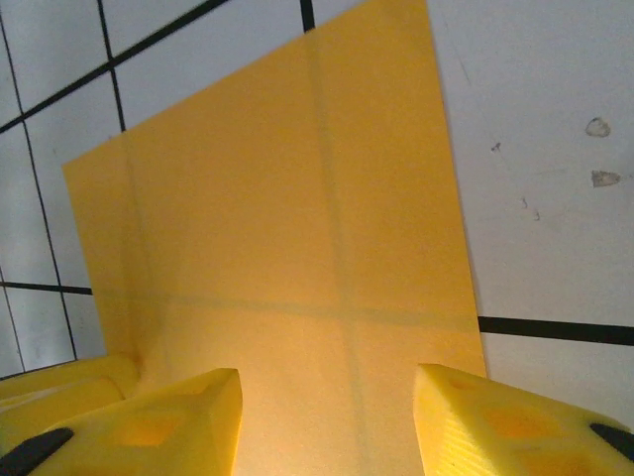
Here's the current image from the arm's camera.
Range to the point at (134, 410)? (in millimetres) 71 mm, roughly.
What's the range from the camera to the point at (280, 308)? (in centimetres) It's about 13.1 cm away.
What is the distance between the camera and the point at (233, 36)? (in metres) 0.121 m, roughly.
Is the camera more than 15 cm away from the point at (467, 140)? No
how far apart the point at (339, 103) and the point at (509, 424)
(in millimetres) Around 83 mm.
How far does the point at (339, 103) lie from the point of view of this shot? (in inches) Depth: 4.1 in.
